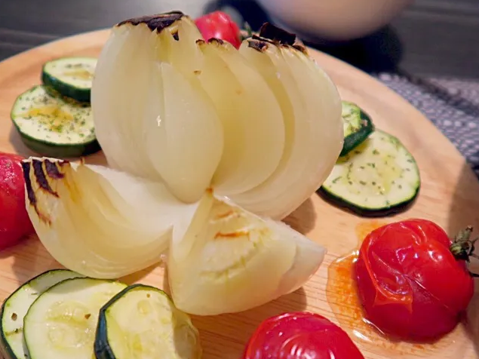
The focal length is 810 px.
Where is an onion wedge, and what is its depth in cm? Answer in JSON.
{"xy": [299, 123], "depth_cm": 25.7}
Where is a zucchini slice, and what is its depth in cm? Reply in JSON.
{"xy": [149, 354], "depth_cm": 23.2}
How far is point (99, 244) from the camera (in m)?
0.251
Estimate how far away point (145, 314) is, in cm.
23.9
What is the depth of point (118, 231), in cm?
25.4
